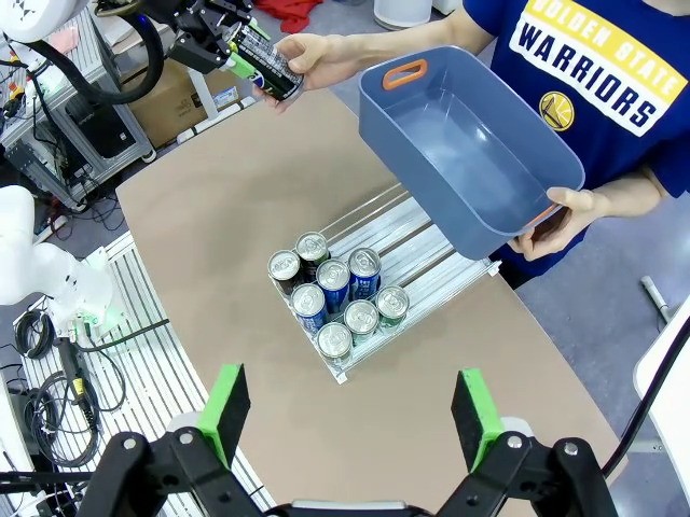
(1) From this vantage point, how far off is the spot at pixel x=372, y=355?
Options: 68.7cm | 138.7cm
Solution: 68.7cm
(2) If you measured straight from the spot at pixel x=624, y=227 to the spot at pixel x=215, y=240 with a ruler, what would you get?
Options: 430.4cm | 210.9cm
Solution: 210.9cm
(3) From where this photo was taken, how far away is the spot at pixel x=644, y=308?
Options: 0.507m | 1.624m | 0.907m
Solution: 1.624m
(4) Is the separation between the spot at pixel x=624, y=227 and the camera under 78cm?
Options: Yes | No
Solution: No
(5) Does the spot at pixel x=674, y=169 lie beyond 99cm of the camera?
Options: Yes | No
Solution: No
